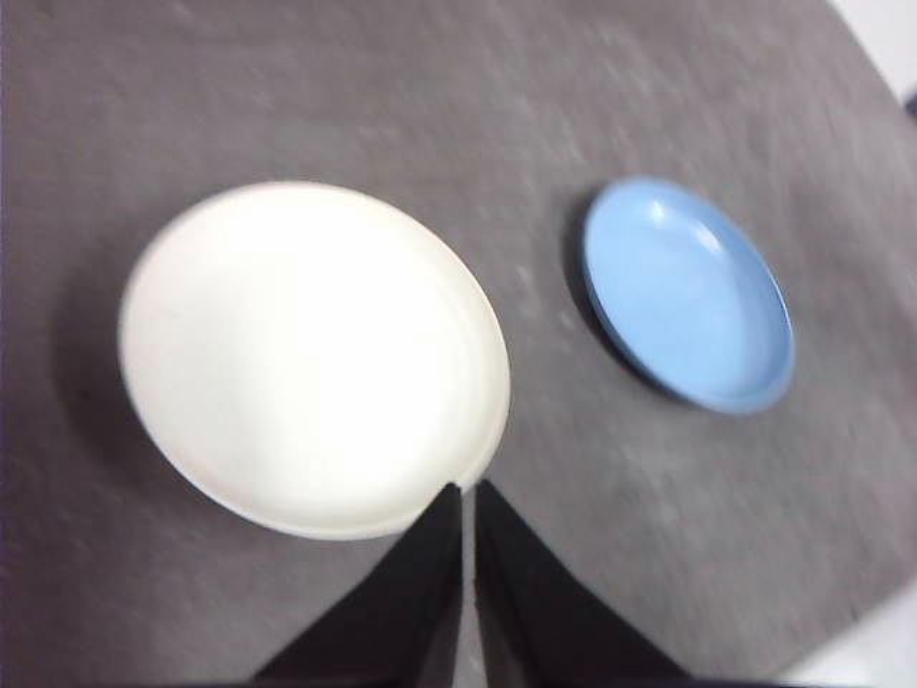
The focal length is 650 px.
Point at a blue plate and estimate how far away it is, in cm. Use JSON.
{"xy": [685, 297], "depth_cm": 52.5}
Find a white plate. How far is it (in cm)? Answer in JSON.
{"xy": [317, 366], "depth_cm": 36.0}
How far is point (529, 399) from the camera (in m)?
0.42
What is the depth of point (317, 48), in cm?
46.7
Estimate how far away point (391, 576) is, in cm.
8.7
